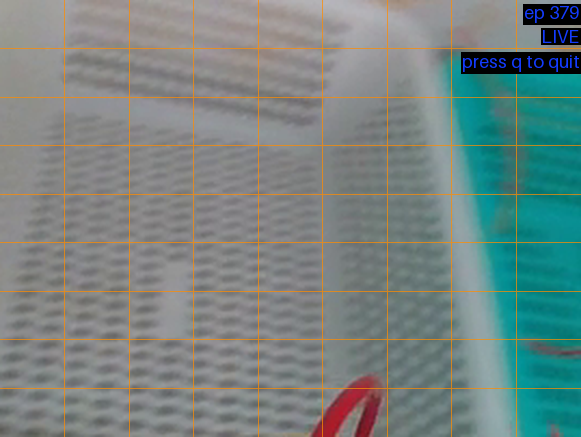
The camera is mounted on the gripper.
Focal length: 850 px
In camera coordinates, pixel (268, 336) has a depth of 48cm.
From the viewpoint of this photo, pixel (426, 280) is 44cm away.
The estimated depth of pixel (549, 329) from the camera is 54cm.
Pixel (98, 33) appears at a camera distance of 51cm.
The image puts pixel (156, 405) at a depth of 43cm.
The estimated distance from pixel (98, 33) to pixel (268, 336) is 21cm.
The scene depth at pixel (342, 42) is 53cm.
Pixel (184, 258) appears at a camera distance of 49cm.
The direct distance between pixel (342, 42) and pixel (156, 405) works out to 25cm.
